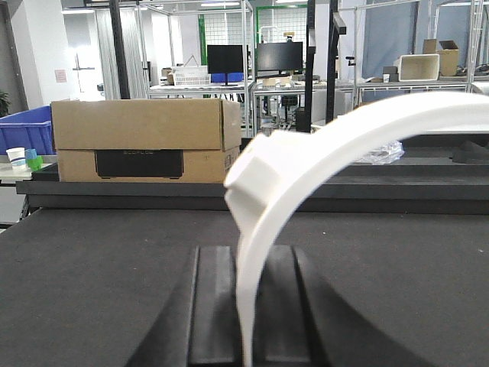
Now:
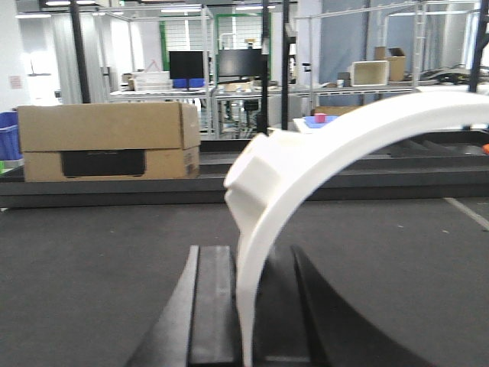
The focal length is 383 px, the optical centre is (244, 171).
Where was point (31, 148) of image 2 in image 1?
[65, 146]
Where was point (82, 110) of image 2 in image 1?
[118, 106]
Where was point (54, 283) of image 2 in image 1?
[82, 298]
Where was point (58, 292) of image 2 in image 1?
[86, 310]
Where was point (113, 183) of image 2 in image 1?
[148, 185]
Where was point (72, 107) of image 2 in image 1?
[107, 103]
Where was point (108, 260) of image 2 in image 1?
[141, 273]
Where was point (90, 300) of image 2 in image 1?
[120, 322]
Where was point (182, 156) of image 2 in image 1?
[222, 158]
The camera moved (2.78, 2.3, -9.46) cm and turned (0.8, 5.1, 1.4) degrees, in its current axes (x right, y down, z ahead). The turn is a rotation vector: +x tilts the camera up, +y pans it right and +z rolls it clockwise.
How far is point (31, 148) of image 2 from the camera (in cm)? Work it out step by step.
Same point in image 1: (65, 146)
Lens distortion: small
Corrected for the turn = (65, 146) rotated by (-0.8, -5.1, -1.4) degrees = (21, 155)
Parallax in x = 21 - 31 = -10 px
Pixels from centre = 21 - 244 = -223 px
Depth = (focal length * move right - pixels from centre * move ahead) / parallax = (383 * 2.78 - (-223) * (-9.46)) / (-10) = (1064.74 - 2109.58) / (-10) = -1044.84 / (-10) = 104.5 cm
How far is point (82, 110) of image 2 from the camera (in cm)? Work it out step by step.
Same point in image 1: (118, 106)
Lens distortion: small
Corrected for the turn = (118, 106) rotated by (-0.8, -5.1, -1.4) degrees = (78, 113)
Parallax in x = 78 - 82 = -4 px, too small to triangulate
Depth by eye: about 103.1 cm
